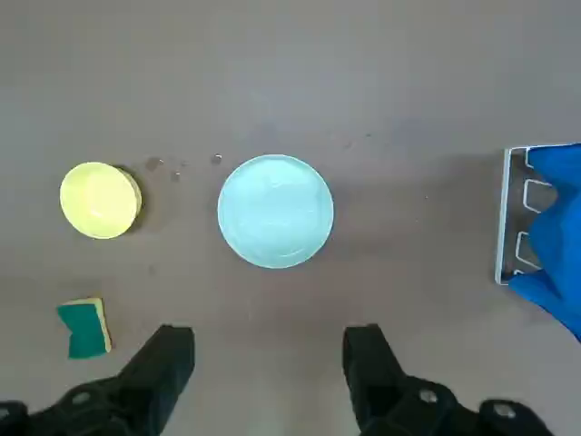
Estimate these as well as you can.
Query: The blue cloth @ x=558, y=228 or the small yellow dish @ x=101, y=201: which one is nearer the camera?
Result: the blue cloth
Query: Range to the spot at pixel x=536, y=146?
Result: 50.7 centimeters
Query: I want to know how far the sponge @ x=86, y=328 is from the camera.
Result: 61.7 centimeters
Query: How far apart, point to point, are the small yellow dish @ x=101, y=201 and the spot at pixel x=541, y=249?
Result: 65.4 centimeters
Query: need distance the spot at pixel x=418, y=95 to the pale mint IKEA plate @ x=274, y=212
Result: 28.3 centimeters
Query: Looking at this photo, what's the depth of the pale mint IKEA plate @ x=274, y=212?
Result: 57.0 centimeters
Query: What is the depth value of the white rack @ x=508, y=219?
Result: 56.2 centimeters
